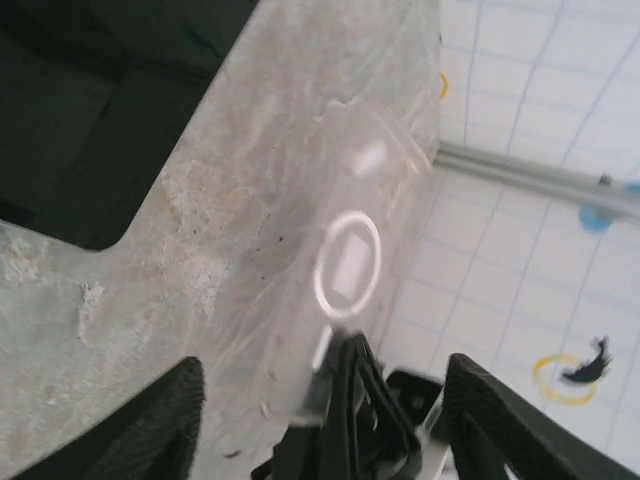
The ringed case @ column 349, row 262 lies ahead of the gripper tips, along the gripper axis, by 9.8 centimeters.
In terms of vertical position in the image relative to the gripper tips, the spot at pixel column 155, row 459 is further down.
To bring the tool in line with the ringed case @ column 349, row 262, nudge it right.
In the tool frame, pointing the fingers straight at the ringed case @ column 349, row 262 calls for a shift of 1.3 centimeters right and 2.5 centimeters down.
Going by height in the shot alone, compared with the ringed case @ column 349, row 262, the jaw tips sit lower.
